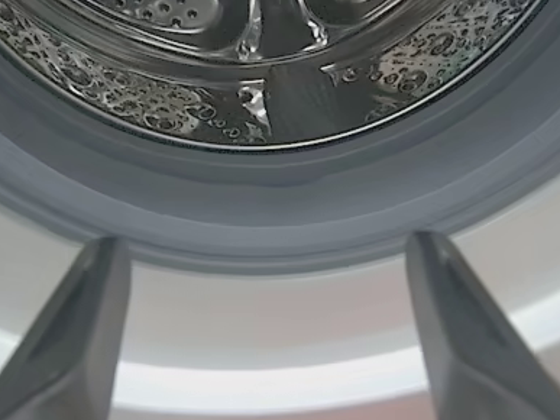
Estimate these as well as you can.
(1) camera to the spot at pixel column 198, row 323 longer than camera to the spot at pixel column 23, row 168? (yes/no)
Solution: Yes
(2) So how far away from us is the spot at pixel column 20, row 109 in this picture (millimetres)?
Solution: 269 mm
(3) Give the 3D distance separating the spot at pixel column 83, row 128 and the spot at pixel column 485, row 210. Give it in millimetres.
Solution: 171 mm
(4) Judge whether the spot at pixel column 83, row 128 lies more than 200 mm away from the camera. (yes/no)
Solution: Yes
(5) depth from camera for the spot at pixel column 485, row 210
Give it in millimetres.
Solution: 295 mm
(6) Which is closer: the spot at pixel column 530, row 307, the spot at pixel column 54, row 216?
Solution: The spot at pixel column 54, row 216
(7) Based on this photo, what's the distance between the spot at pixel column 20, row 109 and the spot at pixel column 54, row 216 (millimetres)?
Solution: 44 mm
